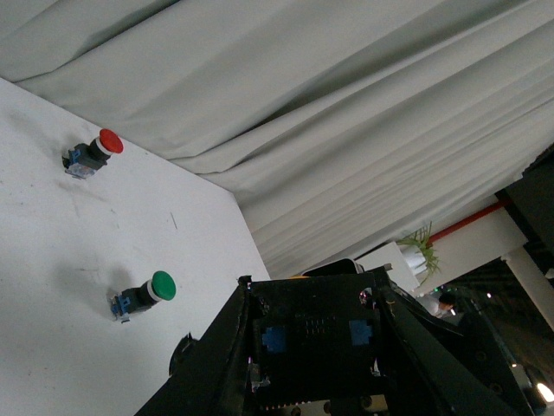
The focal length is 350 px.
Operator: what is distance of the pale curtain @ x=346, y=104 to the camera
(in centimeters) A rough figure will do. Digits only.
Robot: 79
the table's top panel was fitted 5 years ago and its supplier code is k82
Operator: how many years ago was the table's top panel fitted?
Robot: it was fitted 5 years ago.
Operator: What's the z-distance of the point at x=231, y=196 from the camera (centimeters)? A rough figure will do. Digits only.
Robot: 107
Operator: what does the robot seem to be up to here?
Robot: probably reaching to press a button
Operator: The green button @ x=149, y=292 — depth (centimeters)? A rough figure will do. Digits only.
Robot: 40
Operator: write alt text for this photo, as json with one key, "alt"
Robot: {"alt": "tilted view over a dark gripper of two push buttons on a white table, with a pale curtain behind"}
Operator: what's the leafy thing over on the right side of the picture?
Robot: a potted plant
